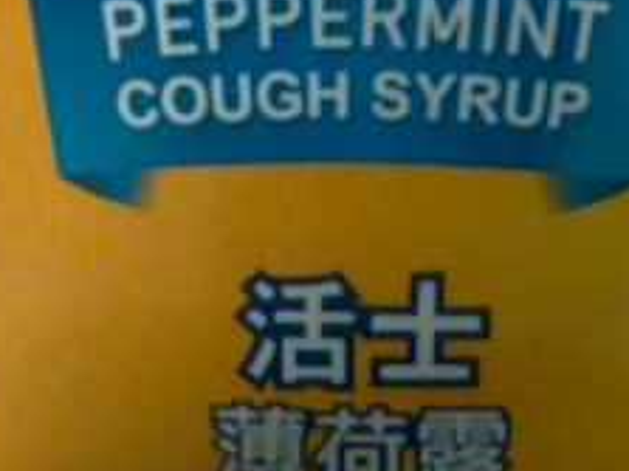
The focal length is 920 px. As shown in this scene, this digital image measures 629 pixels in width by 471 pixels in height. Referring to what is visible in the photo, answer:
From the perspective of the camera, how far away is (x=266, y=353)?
2.05 inches

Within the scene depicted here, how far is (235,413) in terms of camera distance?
53mm

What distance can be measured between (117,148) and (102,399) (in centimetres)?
1.5

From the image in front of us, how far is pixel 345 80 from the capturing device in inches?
1.87

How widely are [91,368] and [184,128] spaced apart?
1.5cm

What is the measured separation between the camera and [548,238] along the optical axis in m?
0.050

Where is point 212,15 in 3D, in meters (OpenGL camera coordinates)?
(-0.005, 0.011, -0.047)

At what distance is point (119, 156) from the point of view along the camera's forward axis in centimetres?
4.9

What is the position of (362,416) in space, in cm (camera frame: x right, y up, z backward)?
(0.3, -1.0, -5.3)

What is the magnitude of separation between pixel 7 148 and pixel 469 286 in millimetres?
26

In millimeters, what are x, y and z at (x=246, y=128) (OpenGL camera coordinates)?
(-4, 6, -48)

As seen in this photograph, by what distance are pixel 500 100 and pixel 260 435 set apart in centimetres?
2.4

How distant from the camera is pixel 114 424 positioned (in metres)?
0.054

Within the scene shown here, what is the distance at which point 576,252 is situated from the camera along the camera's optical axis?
0.164 ft

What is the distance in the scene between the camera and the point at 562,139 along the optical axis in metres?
0.048

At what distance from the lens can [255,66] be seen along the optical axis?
4.7cm
